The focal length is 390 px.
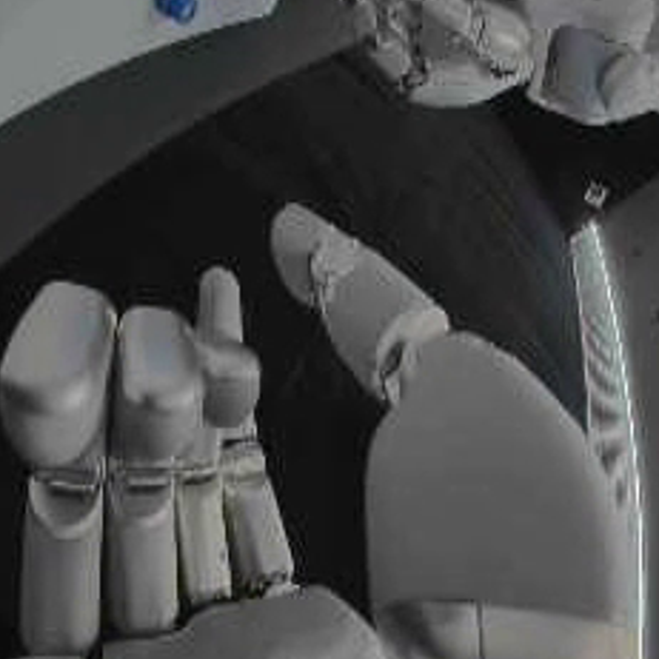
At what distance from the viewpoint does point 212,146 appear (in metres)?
0.725

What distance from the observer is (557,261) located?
86.81 inches

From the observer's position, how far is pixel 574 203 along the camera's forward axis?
102.12 inches

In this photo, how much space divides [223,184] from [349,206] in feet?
1.123

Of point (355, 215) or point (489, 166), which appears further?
point (489, 166)

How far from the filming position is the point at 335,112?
1.063 m

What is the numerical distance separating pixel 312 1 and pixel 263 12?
0.131 metres

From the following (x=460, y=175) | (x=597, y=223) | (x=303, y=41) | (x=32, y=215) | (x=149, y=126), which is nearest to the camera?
(x=32, y=215)

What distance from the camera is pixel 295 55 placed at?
1.695ft

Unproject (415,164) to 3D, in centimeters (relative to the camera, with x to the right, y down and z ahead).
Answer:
(29.6, -45.6, 127.0)

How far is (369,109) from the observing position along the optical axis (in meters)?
1.204

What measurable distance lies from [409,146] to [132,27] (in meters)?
1.224

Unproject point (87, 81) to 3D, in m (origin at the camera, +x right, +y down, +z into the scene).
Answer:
(-0.157, -0.136, 0.205)

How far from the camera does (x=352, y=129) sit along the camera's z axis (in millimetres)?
1085

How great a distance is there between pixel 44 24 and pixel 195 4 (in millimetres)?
95

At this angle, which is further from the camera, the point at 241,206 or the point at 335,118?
the point at 335,118

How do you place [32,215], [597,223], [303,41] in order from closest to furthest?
[32,215]
[303,41]
[597,223]

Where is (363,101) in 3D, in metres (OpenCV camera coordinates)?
(0.120, -0.608, 1.205)

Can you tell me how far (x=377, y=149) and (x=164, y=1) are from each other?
1021 millimetres

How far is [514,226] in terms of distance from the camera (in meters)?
1.791

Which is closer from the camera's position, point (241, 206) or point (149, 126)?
point (149, 126)

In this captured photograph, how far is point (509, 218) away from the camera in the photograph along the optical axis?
1779 millimetres

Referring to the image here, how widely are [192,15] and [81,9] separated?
0.072 meters
